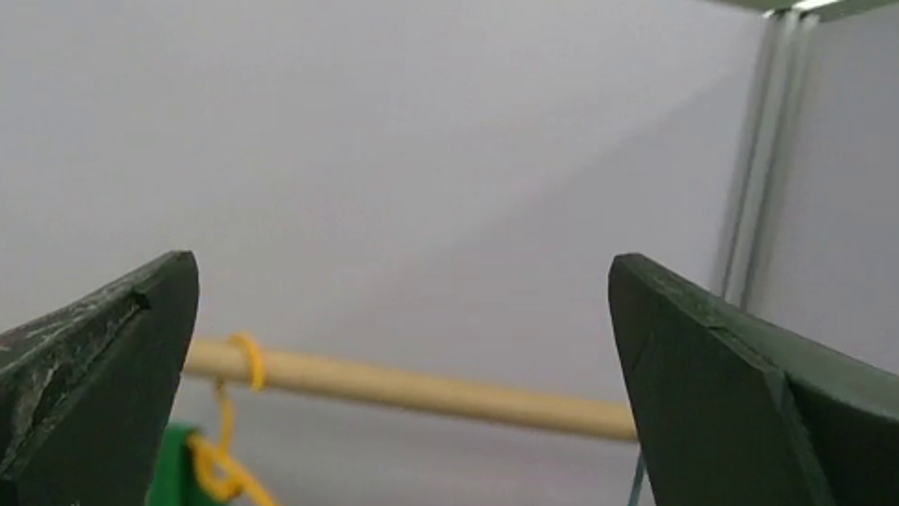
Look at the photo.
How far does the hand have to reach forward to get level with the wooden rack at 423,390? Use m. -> ~0.128 m.
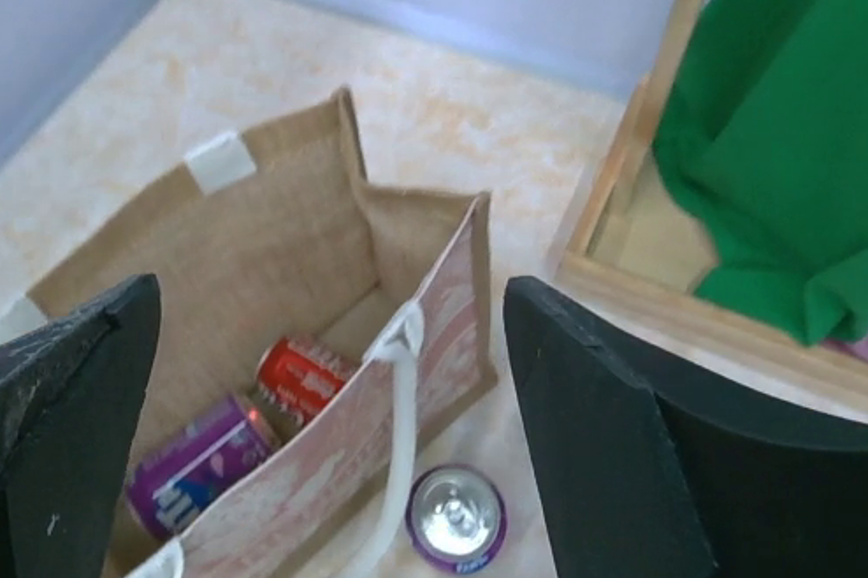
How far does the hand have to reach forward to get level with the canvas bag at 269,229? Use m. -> ~0.220 m.
